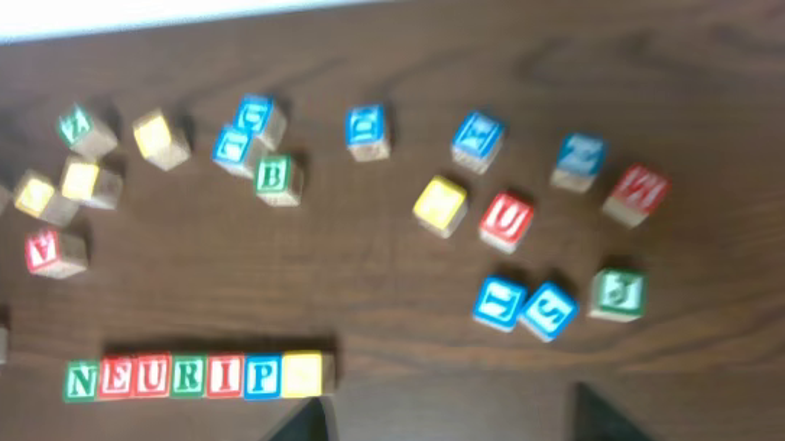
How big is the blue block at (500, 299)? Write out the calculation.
Real size ≈ 3.4 cm
Opposite edges: (491, 326), (507, 281)
Apparent size = √((507 - 491)² + (326 - 281)²) = 48 px
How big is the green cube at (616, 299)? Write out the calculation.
Real size ≈ 3.7 cm
Opposite edges: (614, 320), (621, 268)
Apparent size = √((621 - 614)² + (320 - 268)²) = 52 px
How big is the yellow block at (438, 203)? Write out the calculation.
Real size ≈ 3.4 cm
Opposite edges: (427, 221), (452, 184)
Apparent size = √((452 - 427)² + (221 - 184)²) = 45 px
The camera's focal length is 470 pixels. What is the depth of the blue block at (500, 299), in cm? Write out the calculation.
Depth = focal length · real size / apparent size = 470 · 3.4 / 48 = 33.3 cm
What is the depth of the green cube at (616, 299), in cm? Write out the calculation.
Depth = focal length · real size / apparent size = 470 · 3.7 / 52 = 33.4 cm
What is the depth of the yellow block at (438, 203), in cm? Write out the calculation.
Depth = focal length · real size / apparent size = 470 · 3.4 / 45 = 35.5 cm
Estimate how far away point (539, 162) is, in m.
0.390
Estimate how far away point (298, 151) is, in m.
0.423
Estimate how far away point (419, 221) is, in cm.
39.1
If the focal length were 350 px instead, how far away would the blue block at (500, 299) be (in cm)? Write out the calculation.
Depth = focal length · real size / apparent size = 350 · 3.4 / 48 = 24.8 cm
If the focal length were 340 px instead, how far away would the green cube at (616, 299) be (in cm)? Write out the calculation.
Depth = focal length · real size / apparent size = 340 · 3.7 / 52 = 24.2 cm
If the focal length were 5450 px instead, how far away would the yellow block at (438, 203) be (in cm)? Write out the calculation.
Depth = focal length · real size / apparent size = 5450 · 3.4 / 45 = 411.8 cm
